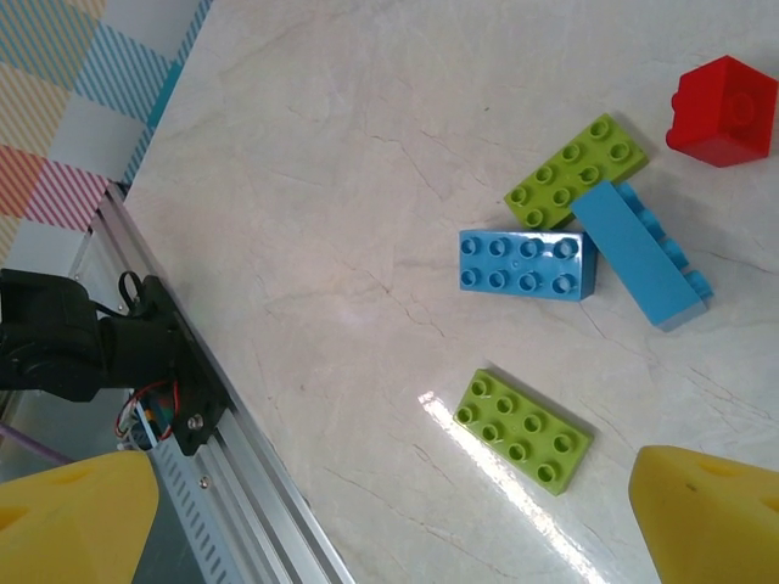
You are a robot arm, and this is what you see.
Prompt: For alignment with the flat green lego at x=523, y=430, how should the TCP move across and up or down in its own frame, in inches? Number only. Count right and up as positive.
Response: [2.6, -3.5]

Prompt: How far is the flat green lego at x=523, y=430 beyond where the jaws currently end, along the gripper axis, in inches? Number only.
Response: 4.3

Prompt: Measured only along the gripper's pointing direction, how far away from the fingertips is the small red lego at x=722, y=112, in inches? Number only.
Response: 4.9

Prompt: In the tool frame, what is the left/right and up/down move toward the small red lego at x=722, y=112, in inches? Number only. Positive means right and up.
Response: [5.0, 2.2]

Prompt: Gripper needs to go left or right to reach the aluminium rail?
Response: left

